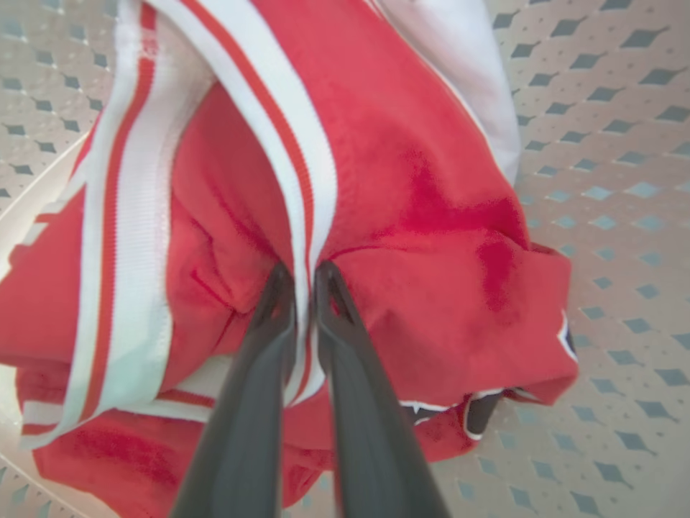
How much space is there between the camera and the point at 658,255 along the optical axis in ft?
0.398

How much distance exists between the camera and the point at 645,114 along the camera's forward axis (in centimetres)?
10.5

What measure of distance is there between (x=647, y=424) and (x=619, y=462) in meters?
0.014

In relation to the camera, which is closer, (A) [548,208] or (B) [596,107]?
(B) [596,107]

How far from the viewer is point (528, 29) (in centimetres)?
10.9

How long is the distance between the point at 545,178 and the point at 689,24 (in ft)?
0.211

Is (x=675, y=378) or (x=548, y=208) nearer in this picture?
(x=675, y=378)

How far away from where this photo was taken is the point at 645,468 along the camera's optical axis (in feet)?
0.350

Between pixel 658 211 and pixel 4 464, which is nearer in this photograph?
pixel 658 211

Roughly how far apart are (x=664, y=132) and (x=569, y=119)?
26 millimetres

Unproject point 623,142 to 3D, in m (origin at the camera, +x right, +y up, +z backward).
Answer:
(0.088, 0.037, -0.114)

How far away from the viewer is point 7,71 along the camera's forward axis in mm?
88

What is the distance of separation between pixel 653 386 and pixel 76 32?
0.210m

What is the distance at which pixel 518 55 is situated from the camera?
117 millimetres

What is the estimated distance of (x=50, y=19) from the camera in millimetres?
86

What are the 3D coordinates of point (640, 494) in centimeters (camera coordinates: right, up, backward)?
(8.6, -6.8, -10.5)

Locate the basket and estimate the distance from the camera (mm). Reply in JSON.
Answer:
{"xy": [646, 144], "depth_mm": 110}

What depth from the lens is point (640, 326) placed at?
123mm

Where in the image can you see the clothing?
(417, 215)
